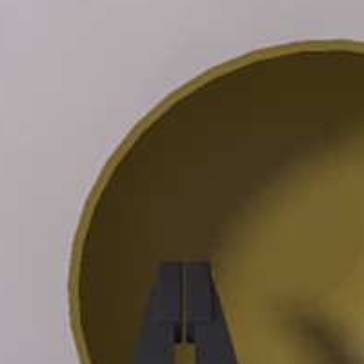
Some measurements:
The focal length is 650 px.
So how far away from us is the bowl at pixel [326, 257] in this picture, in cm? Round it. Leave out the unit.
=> 25
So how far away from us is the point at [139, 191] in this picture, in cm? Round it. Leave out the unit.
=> 22
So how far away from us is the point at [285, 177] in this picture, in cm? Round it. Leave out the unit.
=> 24
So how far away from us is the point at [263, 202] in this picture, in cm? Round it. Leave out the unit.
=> 24
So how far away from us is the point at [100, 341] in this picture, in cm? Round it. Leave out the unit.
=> 21
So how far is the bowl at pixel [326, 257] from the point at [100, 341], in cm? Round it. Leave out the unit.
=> 9
